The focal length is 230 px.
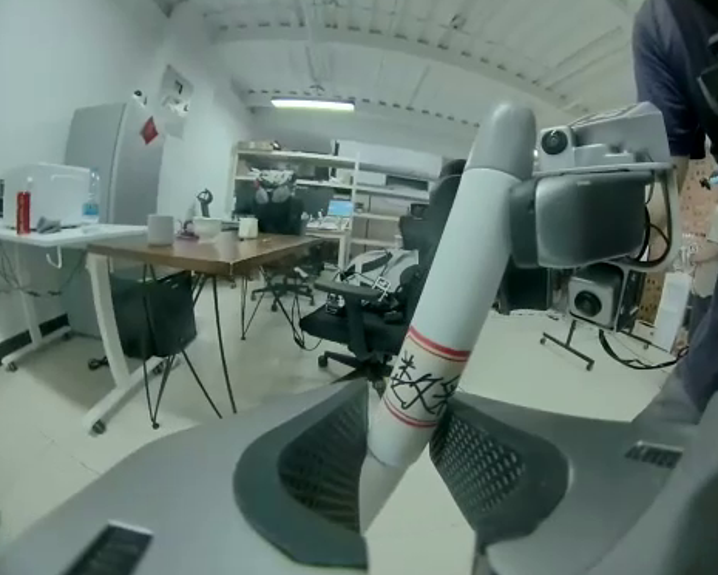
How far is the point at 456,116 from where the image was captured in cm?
312.5

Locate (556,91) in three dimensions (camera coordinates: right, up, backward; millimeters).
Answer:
(2391, 2430, -1658)

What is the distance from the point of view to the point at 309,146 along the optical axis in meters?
3.821

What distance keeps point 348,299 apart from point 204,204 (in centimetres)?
272.2

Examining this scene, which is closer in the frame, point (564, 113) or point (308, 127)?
point (564, 113)

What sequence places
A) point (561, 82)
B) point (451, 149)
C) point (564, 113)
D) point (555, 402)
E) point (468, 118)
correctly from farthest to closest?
point (451, 149) > point (468, 118) > point (564, 113) > point (561, 82) > point (555, 402)

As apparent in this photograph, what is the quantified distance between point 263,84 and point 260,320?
138.45 inches

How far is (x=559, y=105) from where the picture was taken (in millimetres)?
1783

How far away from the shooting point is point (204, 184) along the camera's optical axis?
102.91 inches

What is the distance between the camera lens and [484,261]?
2.80 inches

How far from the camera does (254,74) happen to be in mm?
2486

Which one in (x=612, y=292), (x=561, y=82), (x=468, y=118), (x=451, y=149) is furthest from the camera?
(x=451, y=149)

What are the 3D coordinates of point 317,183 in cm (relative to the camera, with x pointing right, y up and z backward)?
(-67.8, 159.6, -340.8)

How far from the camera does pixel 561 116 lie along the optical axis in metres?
2.020

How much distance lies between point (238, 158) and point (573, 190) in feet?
14.169

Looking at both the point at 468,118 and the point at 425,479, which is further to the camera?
the point at 468,118

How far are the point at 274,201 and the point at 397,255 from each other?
4.040ft

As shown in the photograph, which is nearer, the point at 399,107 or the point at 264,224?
the point at 264,224

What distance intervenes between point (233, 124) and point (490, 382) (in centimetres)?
450.0

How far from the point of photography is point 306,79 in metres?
2.639

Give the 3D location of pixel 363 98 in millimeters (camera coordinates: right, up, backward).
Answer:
(-22, 3025, -3063)

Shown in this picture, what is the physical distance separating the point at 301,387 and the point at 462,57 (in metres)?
3.365

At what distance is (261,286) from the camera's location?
2739 mm
